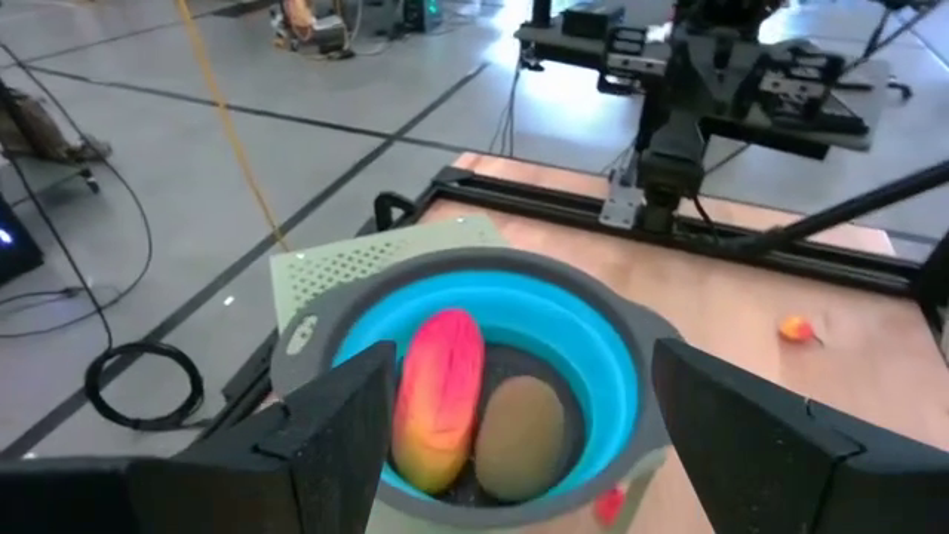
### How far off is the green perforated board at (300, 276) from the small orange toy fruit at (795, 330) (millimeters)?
582 mm

